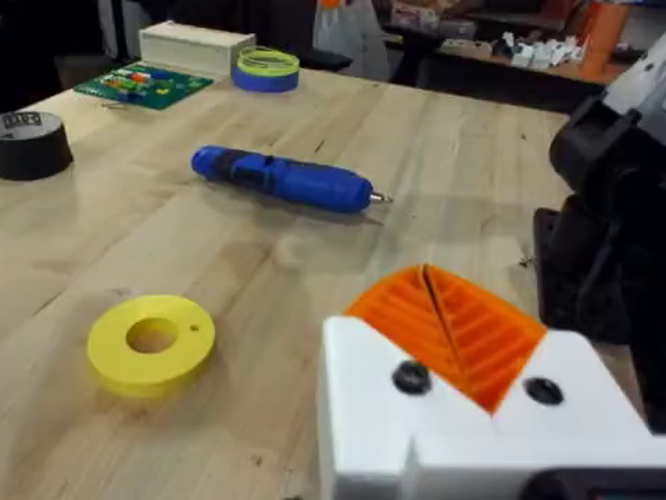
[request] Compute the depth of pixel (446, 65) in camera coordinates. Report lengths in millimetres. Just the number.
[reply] 1823
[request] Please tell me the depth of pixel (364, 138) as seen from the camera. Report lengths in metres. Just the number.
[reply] 0.738
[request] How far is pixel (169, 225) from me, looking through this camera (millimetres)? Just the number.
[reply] 500
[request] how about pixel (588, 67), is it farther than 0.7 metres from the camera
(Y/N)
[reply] Y
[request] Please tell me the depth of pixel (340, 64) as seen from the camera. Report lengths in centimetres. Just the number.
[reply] 137.8
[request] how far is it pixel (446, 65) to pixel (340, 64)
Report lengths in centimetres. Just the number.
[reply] 60.2
